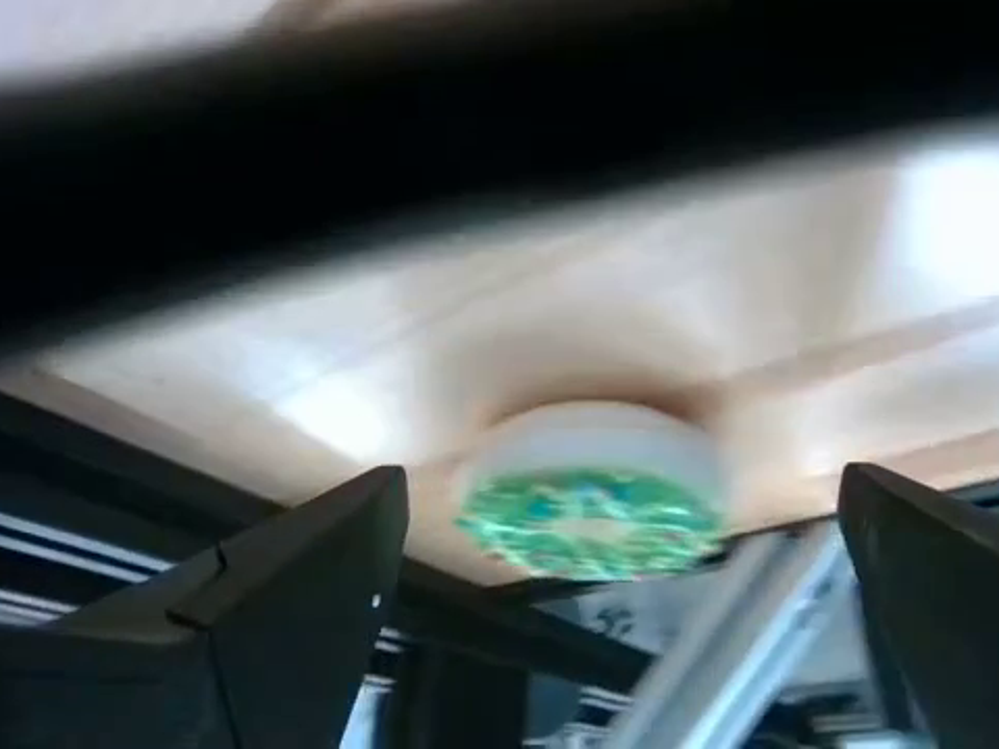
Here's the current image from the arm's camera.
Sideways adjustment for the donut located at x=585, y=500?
7 millimetres left
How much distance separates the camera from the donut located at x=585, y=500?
about 124 millimetres
